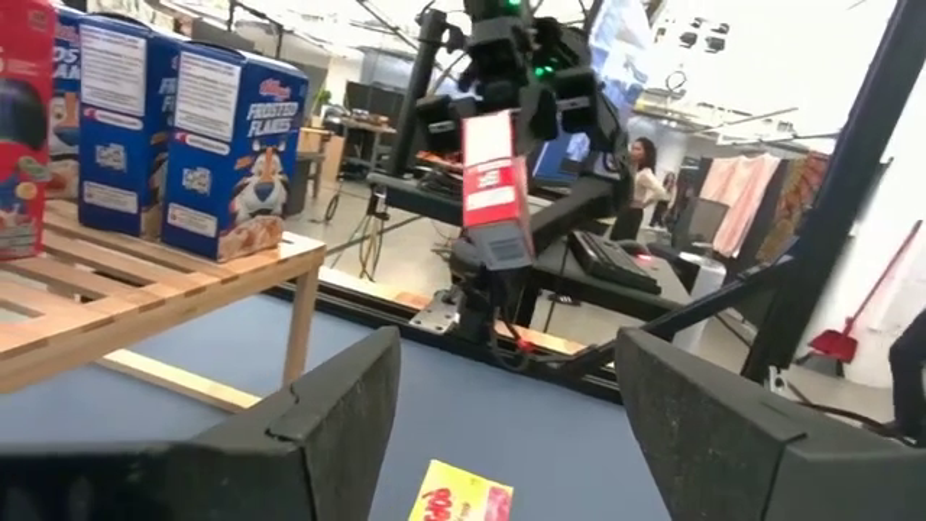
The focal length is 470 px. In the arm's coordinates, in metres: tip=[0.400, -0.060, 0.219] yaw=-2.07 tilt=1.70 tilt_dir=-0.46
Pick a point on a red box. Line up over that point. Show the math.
Red box: at (497, 210)
Spot straight below the gripper: below the image
Offset right in the image ≈ 0.008 m
Offset up in the image ≈ 0.248 m
Image right, in the arm's axes = (cos(yaw), sin(yaw)) = (cos(-2.07), sin(-2.07)) = (-0.479, -0.878)
Image up, in the arm's axes = (-sin(yaw), cos(yaw)) = (0.878, -0.479)
Move = offset right × image right + offset up × image up = 0.008 × (-0.479, -0.878) + 0.248 × (0.878, -0.479) = (0.214, -0.126) m
New position = tip + move = (0.400, -0.060) + (0.214, -0.126) = (0.614, -0.186) m
Length of the move = √(0.214² + (-0.126)²) = 0.248 m
Lined up before moving (within 0.02 m)? 0.248 ≥ 0.02, so no
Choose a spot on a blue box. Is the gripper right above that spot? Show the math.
Blue box: at (242, 91)
Spot straight below the gripper: below the image
Offset right in the image ≈ -0.155 m
Offset up in the image ≈ 0.171 m
Image right, in the arm's axes = (cos(yaw), sin(yaw)) = (cos(-2.07), sin(-2.07)) = (-0.479, -0.878)
Image up, in the arm's axes = (-sin(yaw), cos(yaw)) = (0.878, -0.479)
Move = offset right × image right + offset up × image up = -0.155 × (-0.479, -0.878) + 0.171 × (0.878, -0.479) = (0.224, 0.054) m
New position = tip + move = (0.400, -0.060) + (0.224, 0.054) = (0.624, -0.006) m
Length of the move = √(0.224² + 0.054²) = 0.230 m
Lined up (within 0.02 m)? 0.230 ≥ 0.02, so no
